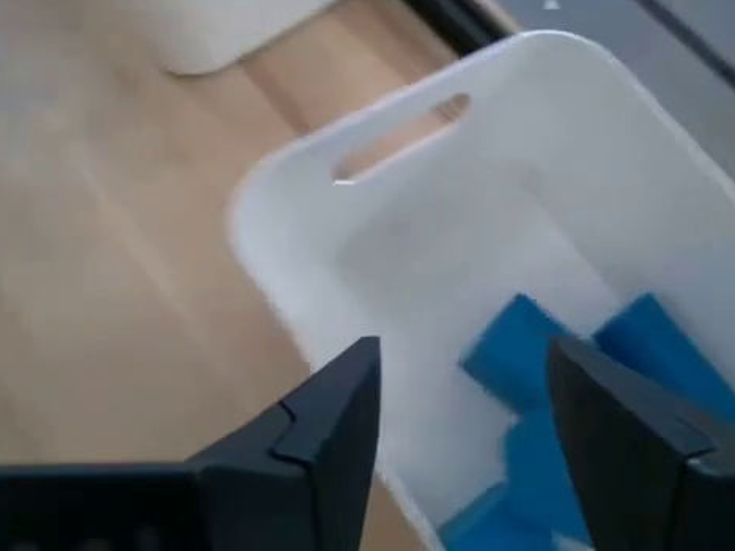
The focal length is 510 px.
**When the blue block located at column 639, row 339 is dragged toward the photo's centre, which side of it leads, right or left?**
Left

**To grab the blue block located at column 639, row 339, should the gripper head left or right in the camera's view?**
Right

